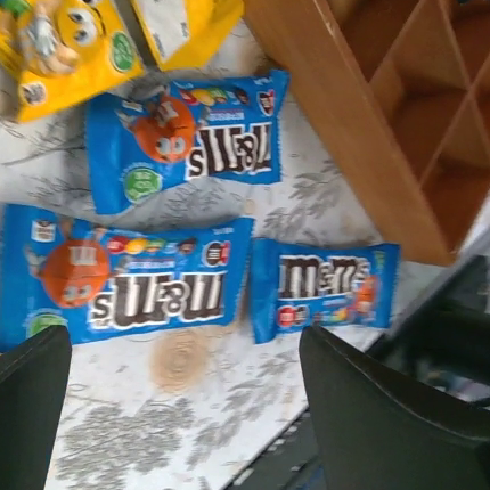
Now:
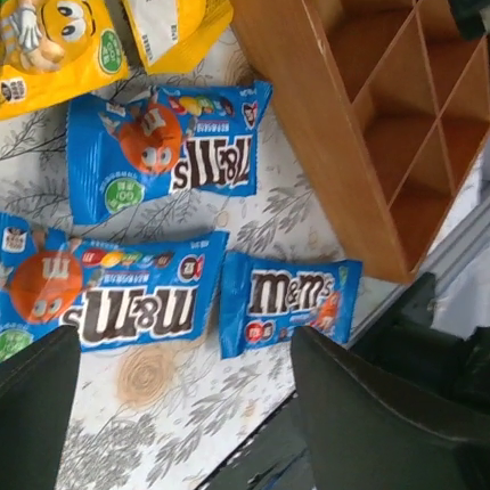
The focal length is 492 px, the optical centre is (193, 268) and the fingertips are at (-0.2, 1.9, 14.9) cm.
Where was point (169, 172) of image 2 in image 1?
[184, 160]
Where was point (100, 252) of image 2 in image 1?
[125, 240]
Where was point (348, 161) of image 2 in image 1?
[370, 141]
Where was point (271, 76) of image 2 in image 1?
[288, 64]
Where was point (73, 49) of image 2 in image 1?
[86, 52]
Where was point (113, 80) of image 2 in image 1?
[127, 78]
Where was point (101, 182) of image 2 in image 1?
[120, 174]
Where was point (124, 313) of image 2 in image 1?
[152, 299]
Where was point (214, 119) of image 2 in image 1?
[228, 108]
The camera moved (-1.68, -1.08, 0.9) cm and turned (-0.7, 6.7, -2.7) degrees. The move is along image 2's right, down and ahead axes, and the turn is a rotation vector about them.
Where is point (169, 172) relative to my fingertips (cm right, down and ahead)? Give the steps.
Same point in image 1: (184, 160)
Lens distortion: small
Without the rotation = (184, 160) rotated by (0.7, -6.7, 2.7) degrees = (131, 151)
Shift in x = 131 - 169 = -38 px
Pixels from centre = 131 - 193 = -62 px
Depth = (focal length × move right - pixels from centre × move ahead) / shift = (492 × (-1.68) - (-62) × 0.9) / (-38) = (-826.56 - (-55.8)) / (-38) = -770.76 / (-38) = 20.3 cm
Right of the camera = (x - centre x) × depth / focal length = (169 - 193) × 20.3 / 492 = -1.0 cm
Down from the camera = (y - centre y) × depth / focal length = (172 - 268) × 20.3 / 492 = -4.0 cm
From the fingertips = (right, down, depth) - fingertips = (-1.0, -4.0, 20.3) - (-0.2, 1.9, 14.9) = (-0.8, -5.9, 5.4) cm
Is that point where the fingertips would close? no
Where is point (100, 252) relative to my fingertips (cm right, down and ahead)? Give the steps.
Same point in image 1: (125, 240)
Lens distortion: small
Without the rotation = (125, 240) rotated by (0.7, -6.7, 2.7) degrees = (67, 229)
Shift in x = 67 - 100 = -33 px
Pixels from centre = 67 - 193 = -126 px
Depth = (focal length × move right - pixels from centre × move ahead) / shift = (492 × (-1.68) - (-126) × 0.9) / (-33) = (-826.56 - (-113.4)) / (-33) = -713.16 / (-33) = 21.6 cm
Right of the camera = (x - centre x) × depth / focal length = (100 - 193) × 21.6 / 492 = -4.1 cm
Down from the camera = (y - centre y) × depth / focal length = (252 - 268) × 21.6 / 492 = -0.7 cm
From the fingertips = (right, down, depth) - fingertips = (-4.1, -0.7, 21.6) - (-0.2, 1.9, 14.9) = (-3.9, -2.6, 6.7) cm
Is that point where the fingertips would close? no
